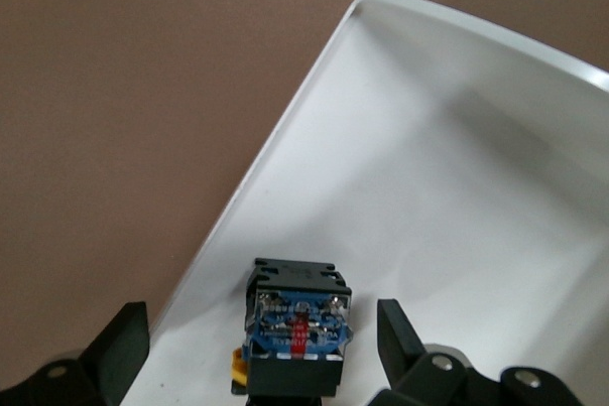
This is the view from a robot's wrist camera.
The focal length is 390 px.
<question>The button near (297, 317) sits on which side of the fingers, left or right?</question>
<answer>Going by the photo, right.</answer>
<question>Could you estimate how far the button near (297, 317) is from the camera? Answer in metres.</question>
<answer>I'd say 0.135 m.</answer>
